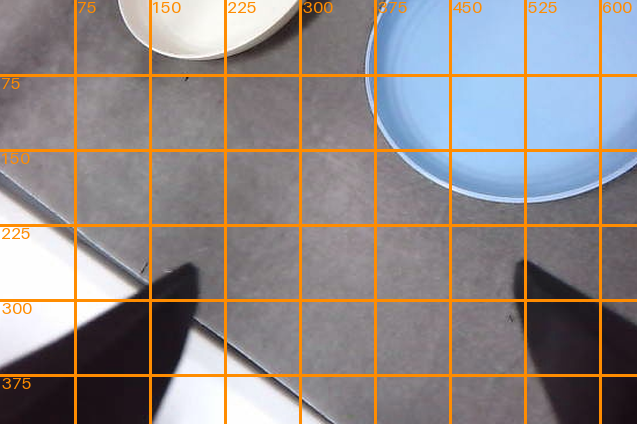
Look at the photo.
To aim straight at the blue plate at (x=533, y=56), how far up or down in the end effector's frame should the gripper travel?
Up by 0.006 metres
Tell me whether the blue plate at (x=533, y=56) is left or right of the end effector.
Right
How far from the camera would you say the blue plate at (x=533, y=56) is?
0.353 metres
